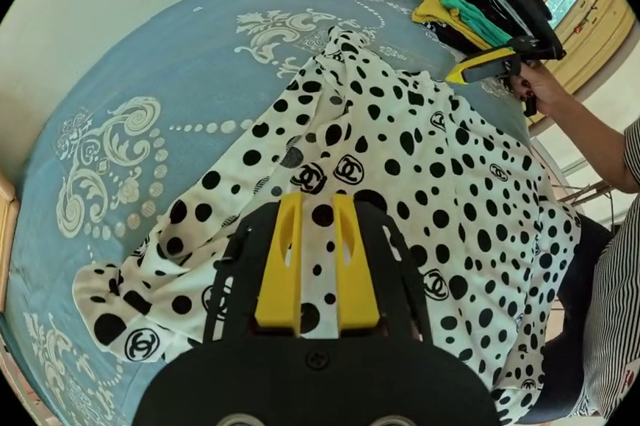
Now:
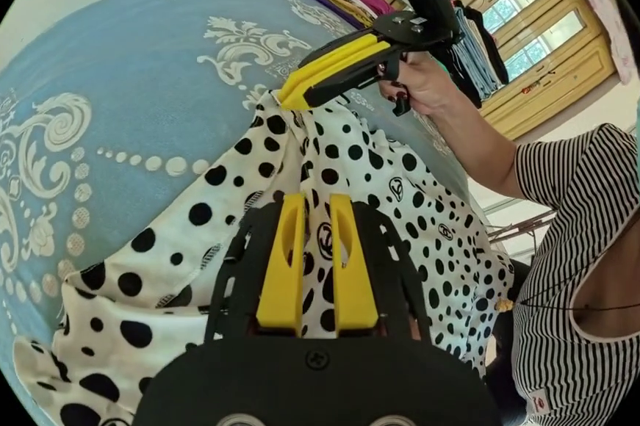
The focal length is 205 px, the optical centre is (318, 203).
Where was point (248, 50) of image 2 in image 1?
[276, 33]
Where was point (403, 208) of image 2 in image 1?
[446, 145]
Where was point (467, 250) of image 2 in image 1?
[526, 194]
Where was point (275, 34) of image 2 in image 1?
[299, 14]
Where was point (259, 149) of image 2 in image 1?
[294, 105]
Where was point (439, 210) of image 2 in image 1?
[489, 149]
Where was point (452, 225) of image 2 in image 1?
[507, 166]
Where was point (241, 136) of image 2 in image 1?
[277, 98]
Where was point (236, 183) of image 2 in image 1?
[278, 133]
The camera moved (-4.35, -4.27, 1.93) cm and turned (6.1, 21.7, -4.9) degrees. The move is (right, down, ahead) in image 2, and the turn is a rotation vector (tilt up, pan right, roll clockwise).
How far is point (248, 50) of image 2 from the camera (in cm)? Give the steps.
Same point in image 1: (276, 33)
Lens distortion: too large to triangulate
Depth ~ 22.1 cm
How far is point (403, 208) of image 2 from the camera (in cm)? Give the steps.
Same point in image 1: (446, 145)
Lens distortion: too large to triangulate
Depth ~ 25.0 cm
